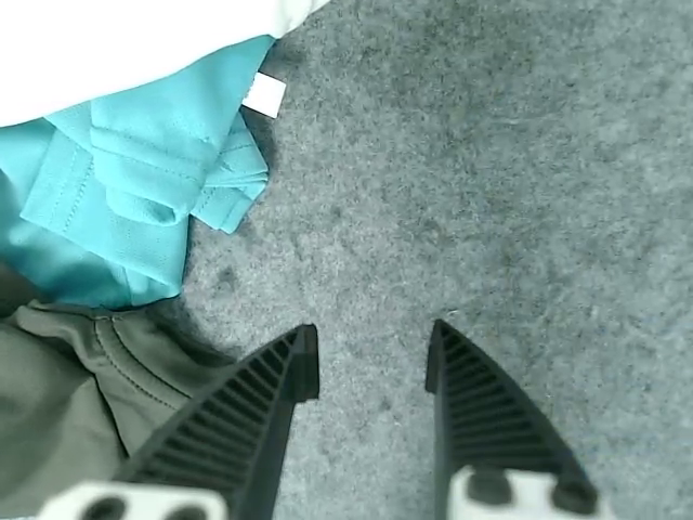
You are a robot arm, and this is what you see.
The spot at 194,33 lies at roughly 15.0 cm from the camera.
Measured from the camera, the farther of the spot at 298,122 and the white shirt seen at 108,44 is the spot at 298,122.
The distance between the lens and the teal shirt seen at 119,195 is 17.0 cm.
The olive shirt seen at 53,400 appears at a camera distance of 20.5 cm.
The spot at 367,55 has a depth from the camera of 21.1 cm.
